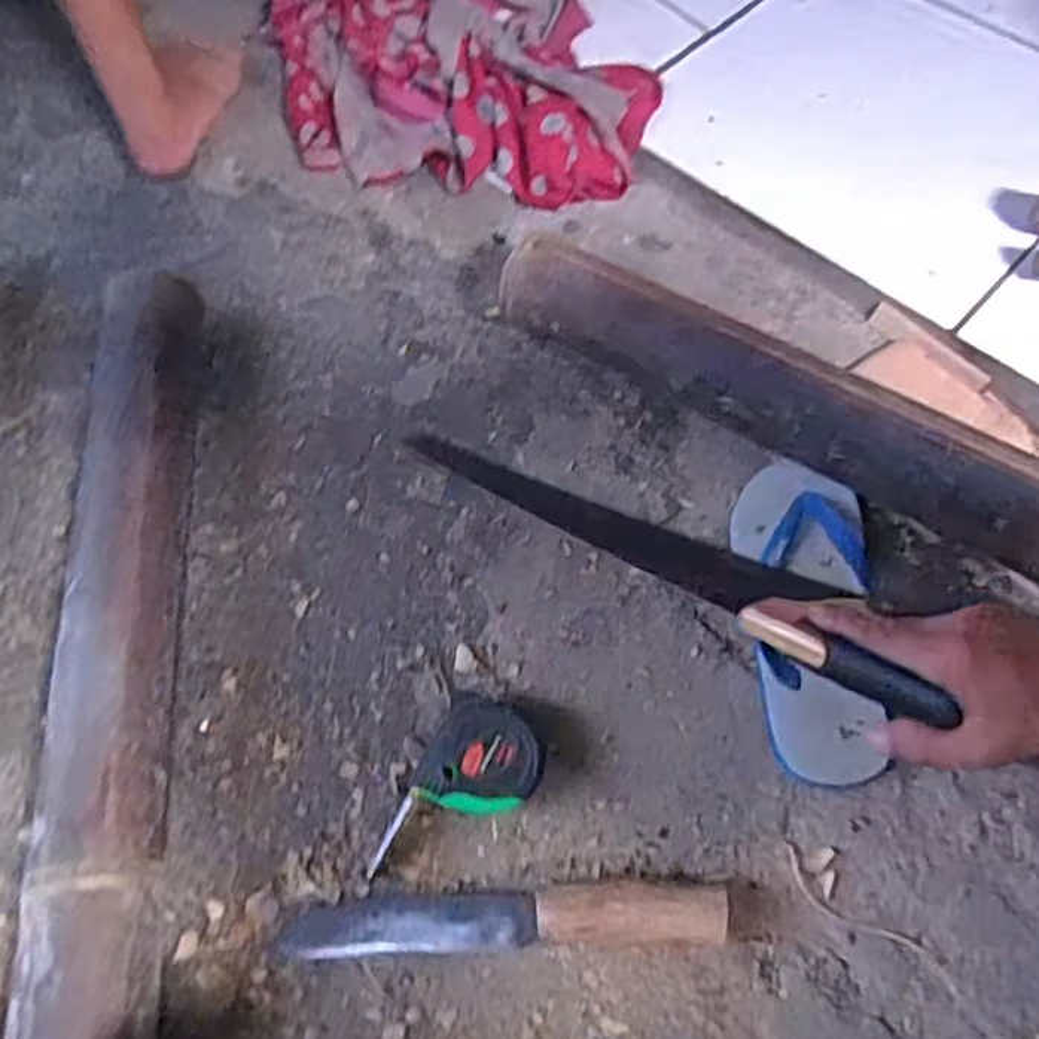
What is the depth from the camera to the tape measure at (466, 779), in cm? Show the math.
Edges: (488, 696), (369, 880)
Actual size parallel to the image plane ≈ 15.0 cm
Size in the image = sqrt((488 - 369)^2 + (880 - 696)^2) = 219 px
Focal length ≈ 840 px
Depth = focal length * actual size / size in the image = 840 * 15.0 / 219 = 57.5 cm
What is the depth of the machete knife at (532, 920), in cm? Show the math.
Edges: (288, 929), (729, 908)
Actual size parallel to the image plane ≈ 28.6 cm
Size in the image = sqrt((729 - 288)^2 + (929 - 908)^2) = 441 px
Depth = focal length * actual size / size in the image = 840 * 28.6 / 441 = 54.5 cm
